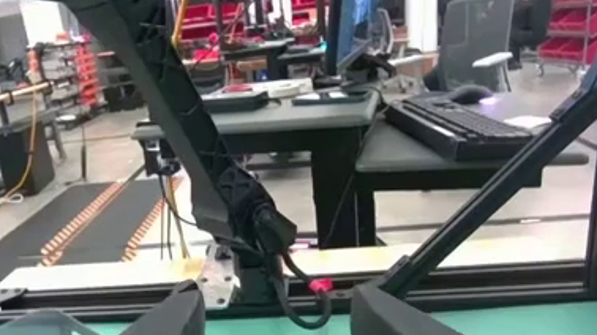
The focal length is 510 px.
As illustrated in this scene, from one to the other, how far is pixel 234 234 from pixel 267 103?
0.601 meters

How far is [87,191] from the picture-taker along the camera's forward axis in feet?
12.630

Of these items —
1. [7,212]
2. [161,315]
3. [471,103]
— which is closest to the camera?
[161,315]

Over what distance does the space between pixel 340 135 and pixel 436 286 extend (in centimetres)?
40.9

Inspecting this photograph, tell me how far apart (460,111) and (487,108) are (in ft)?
0.471

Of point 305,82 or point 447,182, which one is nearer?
point 447,182

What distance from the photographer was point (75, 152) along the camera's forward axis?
15.622 feet

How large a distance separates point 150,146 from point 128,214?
98.38 inches

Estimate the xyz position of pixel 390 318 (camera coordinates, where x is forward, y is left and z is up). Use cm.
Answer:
(8.8, -1.6, -2.6)

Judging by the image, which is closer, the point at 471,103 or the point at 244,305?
the point at 244,305

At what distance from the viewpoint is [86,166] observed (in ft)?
14.559

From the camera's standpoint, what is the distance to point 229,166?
50.6 cm

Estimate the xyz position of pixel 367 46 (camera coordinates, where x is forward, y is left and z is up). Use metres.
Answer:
(1.194, -0.147, 0.265)

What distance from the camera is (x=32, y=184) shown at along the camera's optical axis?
3948 millimetres

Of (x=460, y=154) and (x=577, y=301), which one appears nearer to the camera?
(x=577, y=301)

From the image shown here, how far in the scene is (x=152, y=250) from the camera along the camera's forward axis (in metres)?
2.745

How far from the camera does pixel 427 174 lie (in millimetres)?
883

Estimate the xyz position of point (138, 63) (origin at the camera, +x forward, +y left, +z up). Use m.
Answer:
(0.424, 0.135, 0.087)

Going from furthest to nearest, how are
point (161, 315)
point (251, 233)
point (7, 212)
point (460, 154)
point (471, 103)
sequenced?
1. point (7, 212)
2. point (471, 103)
3. point (460, 154)
4. point (251, 233)
5. point (161, 315)

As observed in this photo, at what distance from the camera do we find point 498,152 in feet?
2.760

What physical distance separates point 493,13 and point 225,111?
9.232ft

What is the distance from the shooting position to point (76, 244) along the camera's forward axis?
2.888 m

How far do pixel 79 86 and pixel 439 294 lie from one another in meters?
4.797
